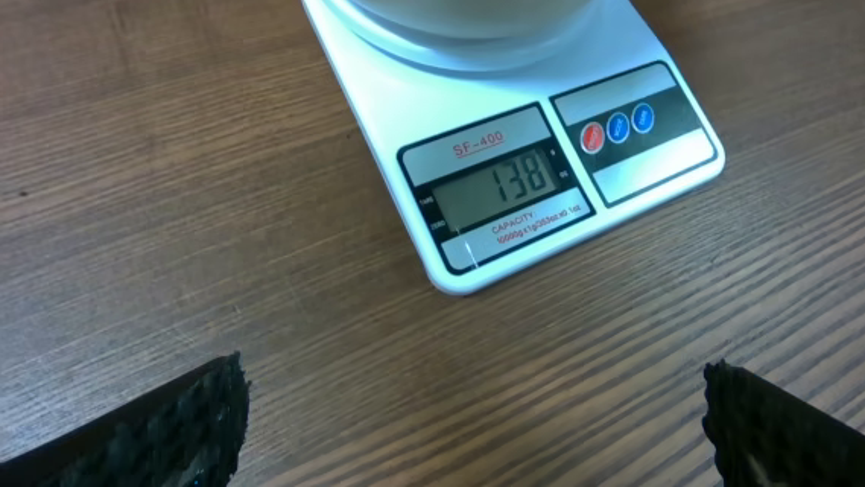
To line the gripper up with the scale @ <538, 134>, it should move 2.2 cm right and 1.0 cm up.
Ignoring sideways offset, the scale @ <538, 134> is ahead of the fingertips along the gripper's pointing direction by 13.4 cm.
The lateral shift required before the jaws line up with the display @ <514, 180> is 1.1 cm right.
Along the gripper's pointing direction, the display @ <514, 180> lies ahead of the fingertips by 11.7 cm.
